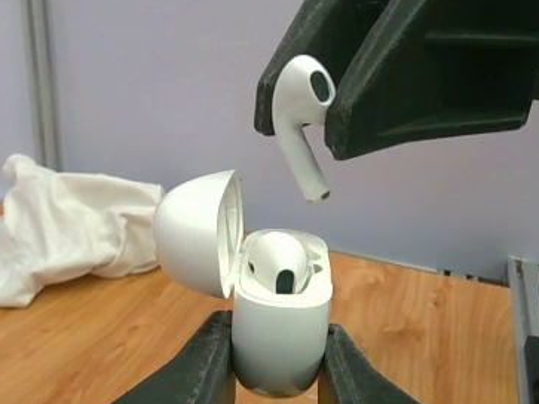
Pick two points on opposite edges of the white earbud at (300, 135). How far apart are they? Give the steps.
Real span ≈ 2.8 cm
Edges: (298, 182), (306, 55)
Apparent span = √((306 - 298)² + (182 - 55)²) = 127 px
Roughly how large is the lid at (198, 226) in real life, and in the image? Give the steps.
Real span ≈ 2.5 cm
Edges: (198, 178), (198, 290)
Apparent span = 290 - 178 = 112 px
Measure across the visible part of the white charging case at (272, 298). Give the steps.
Real span ≈ 4.8 cm
Edges: (191, 180), (318, 365)
Apparent span = √((318 - 191)² + (365 - 180)²) = 224 px
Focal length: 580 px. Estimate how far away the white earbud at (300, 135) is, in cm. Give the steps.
Distance = focal length · real span / apparent span = 580 · 2.8 / 127 = 12.8 cm
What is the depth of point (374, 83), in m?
0.123
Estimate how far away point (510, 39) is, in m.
0.152
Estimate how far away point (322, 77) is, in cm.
12.5
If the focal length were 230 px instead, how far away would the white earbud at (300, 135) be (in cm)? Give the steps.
Distance = focal length · real span / apparent span = 230 · 2.8 / 127 = 5.1 cm
